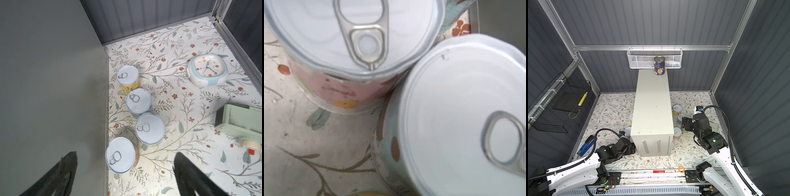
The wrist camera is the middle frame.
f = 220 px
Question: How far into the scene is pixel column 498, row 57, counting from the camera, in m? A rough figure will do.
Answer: It's about 0.10m away.

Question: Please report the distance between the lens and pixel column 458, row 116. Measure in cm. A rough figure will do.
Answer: Looks like 9cm.

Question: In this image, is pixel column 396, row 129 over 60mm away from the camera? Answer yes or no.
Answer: Yes.

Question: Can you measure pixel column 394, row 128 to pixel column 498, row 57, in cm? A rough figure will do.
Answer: ~5cm

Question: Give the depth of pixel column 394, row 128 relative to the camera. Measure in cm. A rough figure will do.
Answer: Pixel column 394, row 128 sits about 9cm away.

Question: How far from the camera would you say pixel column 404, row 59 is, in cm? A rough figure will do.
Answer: 9cm, roughly.

